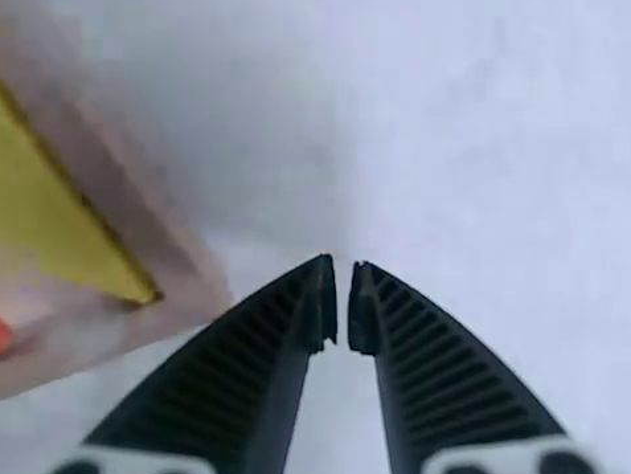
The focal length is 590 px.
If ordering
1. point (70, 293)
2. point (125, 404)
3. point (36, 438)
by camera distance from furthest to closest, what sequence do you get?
point (36, 438) > point (70, 293) > point (125, 404)

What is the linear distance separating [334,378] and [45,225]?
7.1 cm

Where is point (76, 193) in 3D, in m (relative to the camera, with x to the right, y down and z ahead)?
(-0.045, -0.008, 0.119)

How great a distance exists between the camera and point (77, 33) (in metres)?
0.11

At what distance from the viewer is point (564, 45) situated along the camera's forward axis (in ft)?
0.31

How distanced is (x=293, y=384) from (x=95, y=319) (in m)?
0.06

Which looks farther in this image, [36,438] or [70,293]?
[36,438]

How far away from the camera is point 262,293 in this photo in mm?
112

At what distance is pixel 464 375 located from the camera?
9.3 centimetres

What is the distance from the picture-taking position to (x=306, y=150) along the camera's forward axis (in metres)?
0.11

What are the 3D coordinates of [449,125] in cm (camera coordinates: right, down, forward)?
(2.4, -2.0, 10.6)

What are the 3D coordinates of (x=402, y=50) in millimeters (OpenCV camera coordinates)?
(15, -32, 100)

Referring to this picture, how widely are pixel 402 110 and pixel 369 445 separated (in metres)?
0.09

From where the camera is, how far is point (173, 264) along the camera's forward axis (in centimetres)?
12.8

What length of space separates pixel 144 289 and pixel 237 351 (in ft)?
0.12

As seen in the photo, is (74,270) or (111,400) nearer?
(74,270)

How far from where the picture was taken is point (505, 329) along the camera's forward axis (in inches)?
5.14

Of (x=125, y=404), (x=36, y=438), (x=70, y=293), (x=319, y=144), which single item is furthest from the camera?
(x=36, y=438)

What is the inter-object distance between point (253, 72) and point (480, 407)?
68mm

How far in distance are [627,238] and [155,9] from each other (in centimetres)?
9.8

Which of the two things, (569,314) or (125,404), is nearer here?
(125,404)

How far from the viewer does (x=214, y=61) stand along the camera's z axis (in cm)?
10.7

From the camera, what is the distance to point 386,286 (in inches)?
4.48
